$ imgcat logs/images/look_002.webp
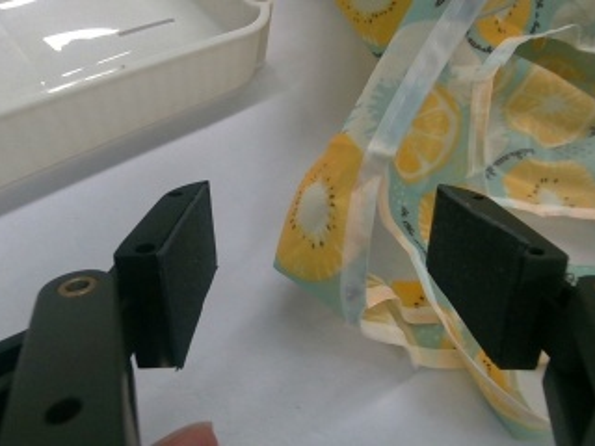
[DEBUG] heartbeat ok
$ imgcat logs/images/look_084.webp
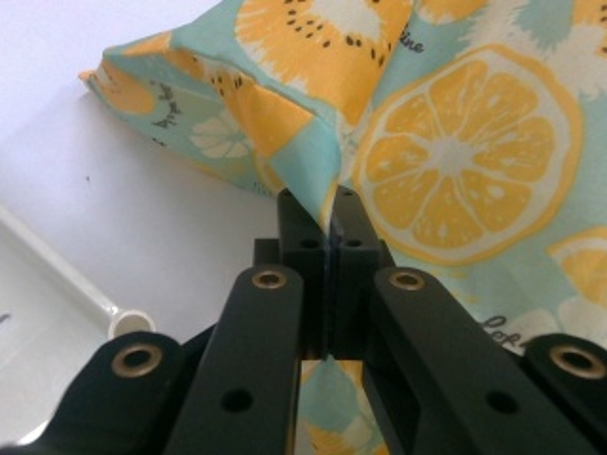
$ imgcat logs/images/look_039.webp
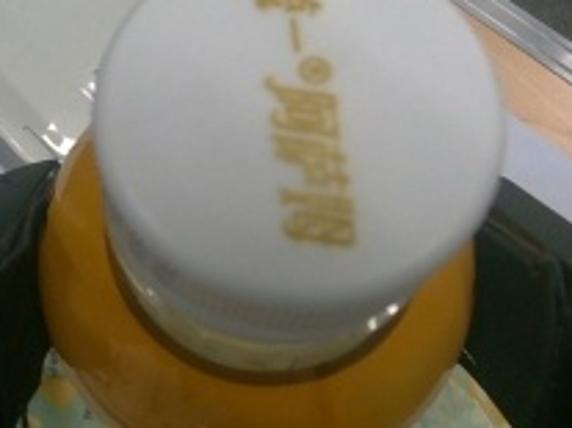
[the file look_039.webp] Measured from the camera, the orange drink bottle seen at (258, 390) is 0.071 m away.
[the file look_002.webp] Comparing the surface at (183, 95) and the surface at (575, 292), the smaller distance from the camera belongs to the surface at (575, 292).
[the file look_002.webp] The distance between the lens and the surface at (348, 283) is 0.118 m.
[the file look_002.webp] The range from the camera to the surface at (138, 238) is 0.080 m.
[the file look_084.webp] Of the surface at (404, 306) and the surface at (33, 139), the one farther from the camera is the surface at (33, 139).
